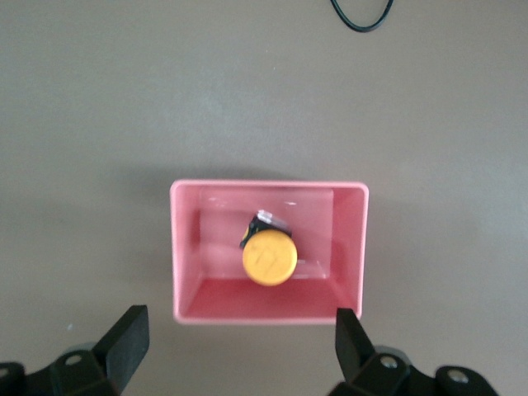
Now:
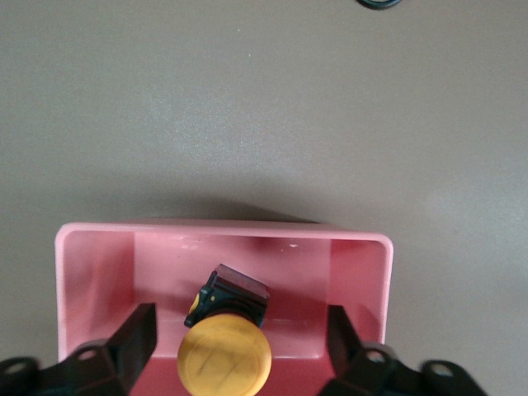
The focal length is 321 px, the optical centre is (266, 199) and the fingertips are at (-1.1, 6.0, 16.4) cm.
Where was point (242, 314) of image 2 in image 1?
[278, 231]
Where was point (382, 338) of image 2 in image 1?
[362, 260]
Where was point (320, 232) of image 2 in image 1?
[323, 183]
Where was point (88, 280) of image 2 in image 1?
[184, 218]
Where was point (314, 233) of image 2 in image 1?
[319, 185]
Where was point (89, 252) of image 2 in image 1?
[185, 200]
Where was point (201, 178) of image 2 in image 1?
[243, 155]
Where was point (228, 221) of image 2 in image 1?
[263, 181]
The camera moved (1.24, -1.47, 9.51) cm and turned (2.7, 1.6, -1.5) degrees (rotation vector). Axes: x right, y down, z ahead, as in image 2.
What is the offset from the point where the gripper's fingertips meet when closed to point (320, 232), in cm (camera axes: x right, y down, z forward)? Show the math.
Same point in image 1: (323, 183)
Lens distortion: small
Without the rotation = (323, 183) rotated by (-2.7, -1.6, 1.5) degrees = (314, 200)
Disparity in y = 200 − 232 = -32 px
Pixels from centre = 200 − 199 = 1 px
Depth = (focal length × move down − pixels from centre × move ahead) ÷ disparity = (321 × (-1.47) − 1 × 9.51) ÷ (-32) = (-471.87 − 9.51) ÷ (-32) = -481.38 ÷ (-32) = 15.0 cm
Right of the camera = (x − centre x) × depth ÷ focal length = (320 − 266) × 15.0 ÷ 321 = 2.5 cm
Down from the camera = (y − centre y) × depth ÷ focal length = (232 − 199) × 15.0 ÷ 321 = 1.5 cm
Offset = (right, down, depth) − fingertips = (2.5, 1.5, 15.0) − (-1.1, 6.0, 16.4) = (3.6, -4.5, -1.4) cm
Between the fingers? no
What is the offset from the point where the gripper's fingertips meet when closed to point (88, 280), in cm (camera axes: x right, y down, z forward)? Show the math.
Same point in image 1: (184, 218)
Lens distortion: small
Without the rotation = (184, 218) rotated by (-2.7, -1.6, 1.5) degrees = (173, 231)
Disparity in x = 173 − 88 = 85 px
Pixels from centre = 173 − 266 = -93 px
Depth = (focal length × move right − pixels from centre × move ahead) ÷ disparity = (321 × 1.24 − (-93) × 9.51) ÷ 85 = (398.04 − (-884.43)) ÷ 85 = 1282.47 ÷ 85 = 15.1 cm
Right of the camera ≈ -8.5 cm
Down from the camera ≈ 3.9 cm
Offset = (right, down, depth) − fingertips = (-8.5, 3.9, 15.1) − (-1.1, 6.0, 16.4) = (-7.4, -2.1, -1.3) cm
Between the fingers? no
